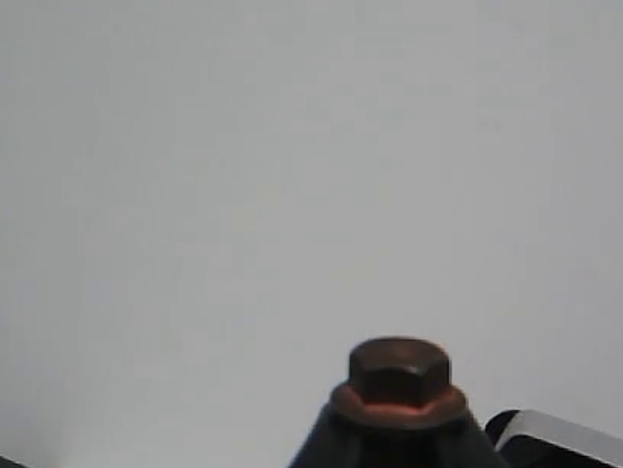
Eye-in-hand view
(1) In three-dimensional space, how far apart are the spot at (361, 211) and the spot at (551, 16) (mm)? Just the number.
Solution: 235
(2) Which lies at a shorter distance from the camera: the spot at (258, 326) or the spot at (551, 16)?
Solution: spot at (551, 16)
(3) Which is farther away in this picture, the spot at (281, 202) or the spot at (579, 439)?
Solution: spot at (281, 202)
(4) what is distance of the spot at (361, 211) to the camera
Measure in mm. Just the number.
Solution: 695
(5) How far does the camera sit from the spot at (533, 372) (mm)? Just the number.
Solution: 652
